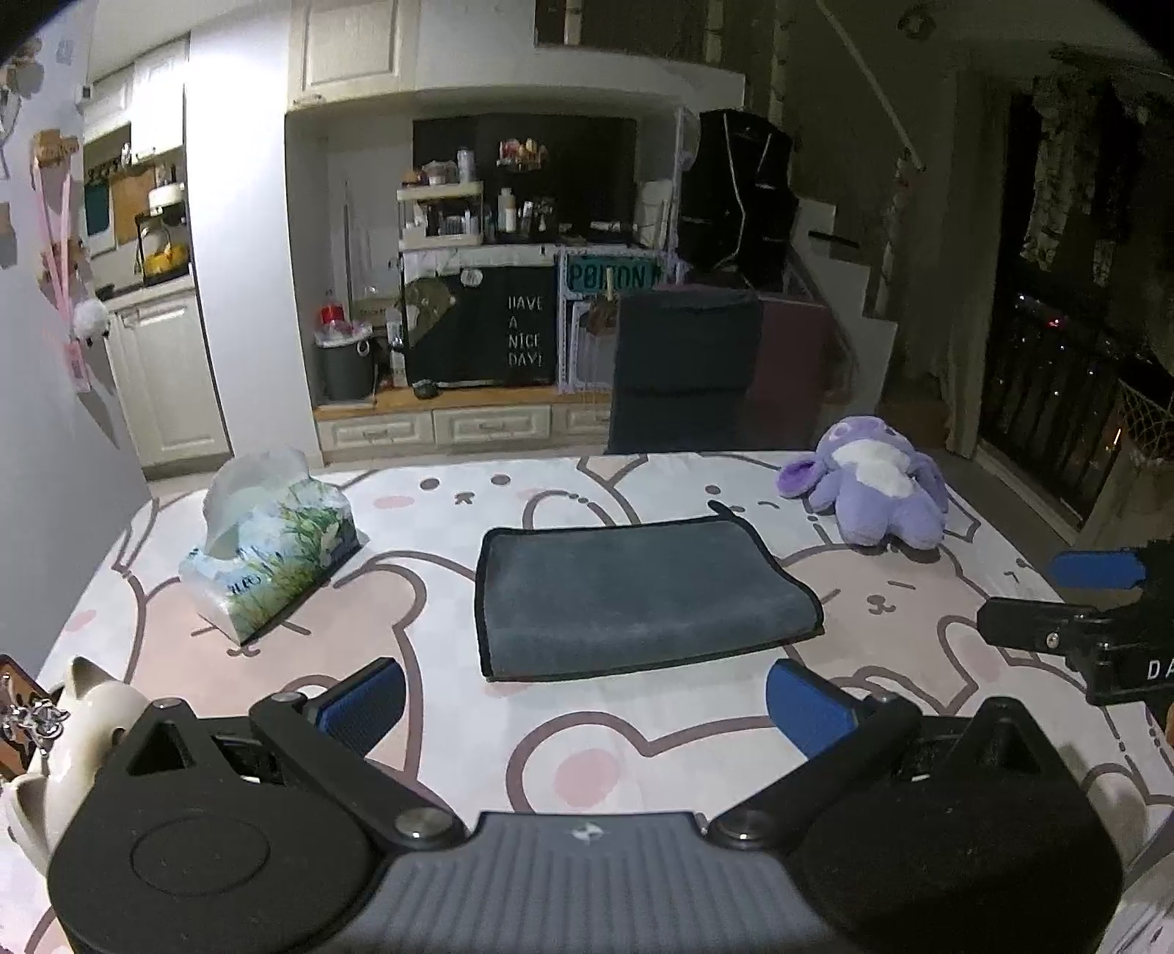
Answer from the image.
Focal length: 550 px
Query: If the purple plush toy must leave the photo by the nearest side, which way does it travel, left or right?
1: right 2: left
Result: 1
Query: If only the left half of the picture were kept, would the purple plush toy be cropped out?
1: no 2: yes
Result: 2
